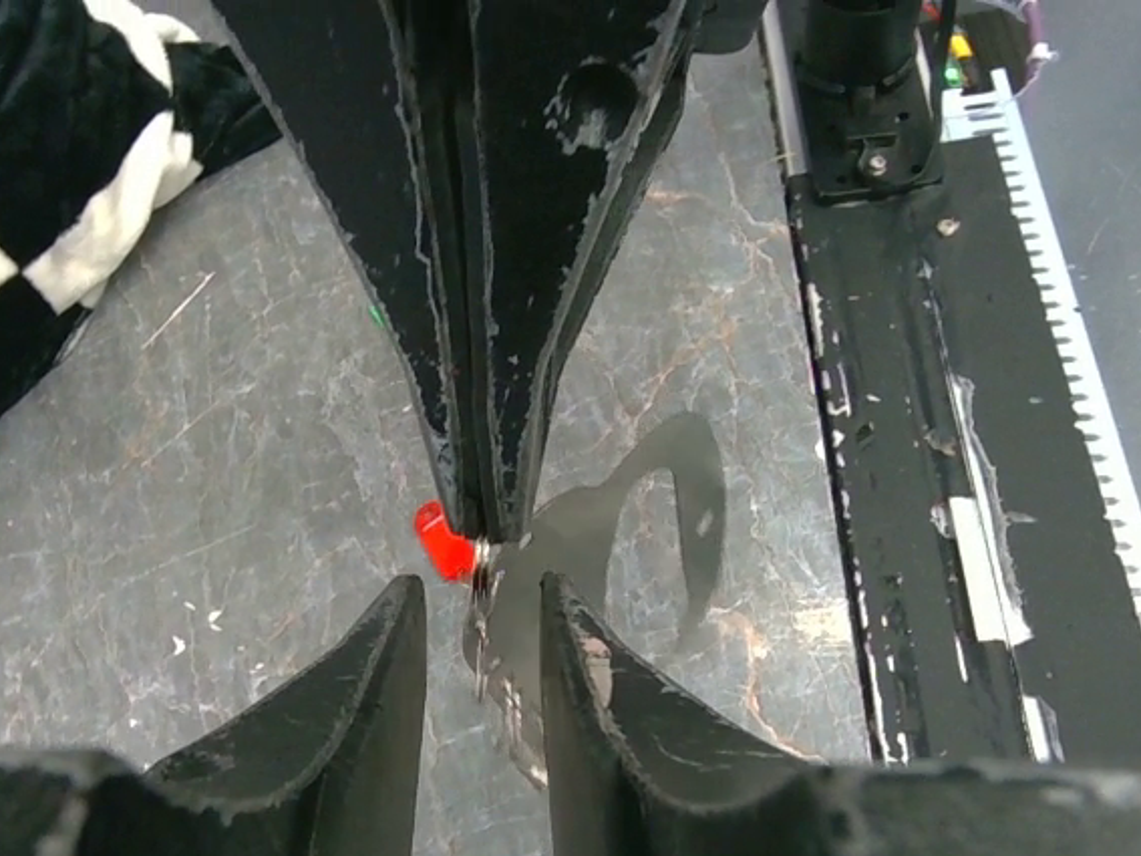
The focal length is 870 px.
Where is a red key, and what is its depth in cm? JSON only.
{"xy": [455, 573], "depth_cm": 45.5}
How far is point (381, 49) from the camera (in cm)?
8.2
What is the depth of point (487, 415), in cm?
12.0
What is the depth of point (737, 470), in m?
0.446
